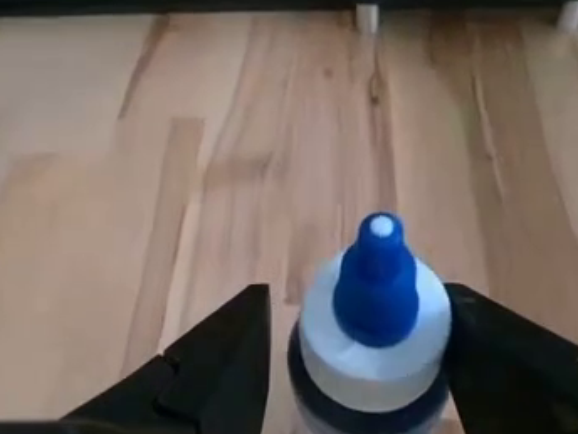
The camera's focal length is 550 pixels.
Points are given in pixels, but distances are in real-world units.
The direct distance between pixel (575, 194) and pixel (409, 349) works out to 0.160 meters.
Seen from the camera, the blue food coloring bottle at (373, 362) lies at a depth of 0.095 meters.
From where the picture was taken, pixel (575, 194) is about 0.218 meters away.
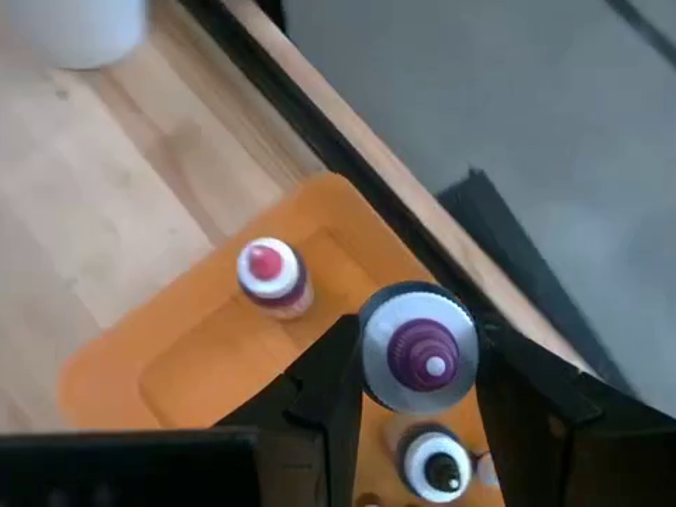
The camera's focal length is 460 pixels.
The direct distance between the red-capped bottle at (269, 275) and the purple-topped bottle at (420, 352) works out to 0.124 meters.
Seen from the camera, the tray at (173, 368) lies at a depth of 0.299 meters.
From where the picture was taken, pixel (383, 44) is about 1.280 meters away.
